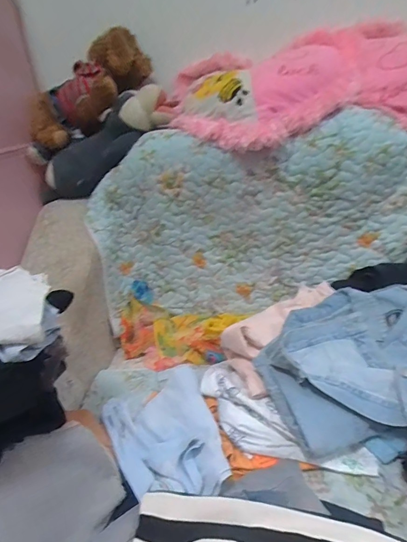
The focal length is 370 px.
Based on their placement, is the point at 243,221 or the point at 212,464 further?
the point at 243,221

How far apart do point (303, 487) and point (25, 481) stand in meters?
0.390

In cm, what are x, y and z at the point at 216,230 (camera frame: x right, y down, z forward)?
(3.1, -9.8, 91.8)

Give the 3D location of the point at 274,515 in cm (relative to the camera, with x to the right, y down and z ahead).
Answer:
(9.4, 32.5, 48.7)

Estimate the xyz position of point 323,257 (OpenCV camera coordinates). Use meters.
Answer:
(0.291, -0.032, 0.899)

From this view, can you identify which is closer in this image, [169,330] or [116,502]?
[116,502]

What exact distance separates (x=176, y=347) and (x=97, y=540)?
18.15 inches

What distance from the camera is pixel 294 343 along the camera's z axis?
0.701m

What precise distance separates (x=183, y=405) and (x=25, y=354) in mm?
342

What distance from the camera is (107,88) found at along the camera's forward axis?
92.9 cm

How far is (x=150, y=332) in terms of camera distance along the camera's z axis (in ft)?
3.095

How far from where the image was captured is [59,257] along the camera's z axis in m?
0.910

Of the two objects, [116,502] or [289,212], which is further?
[289,212]

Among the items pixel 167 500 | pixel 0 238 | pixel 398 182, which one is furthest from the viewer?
pixel 0 238

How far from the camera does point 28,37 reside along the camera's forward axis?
1027mm

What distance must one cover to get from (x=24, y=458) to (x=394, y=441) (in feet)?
1.828

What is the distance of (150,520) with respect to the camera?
515 millimetres

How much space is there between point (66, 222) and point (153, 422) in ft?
1.841

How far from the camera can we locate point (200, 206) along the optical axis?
0.898 m

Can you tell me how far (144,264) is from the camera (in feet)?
3.261

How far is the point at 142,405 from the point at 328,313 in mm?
424

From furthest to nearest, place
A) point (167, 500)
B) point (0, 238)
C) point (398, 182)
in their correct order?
point (0, 238), point (398, 182), point (167, 500)

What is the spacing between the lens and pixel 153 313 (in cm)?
97.7
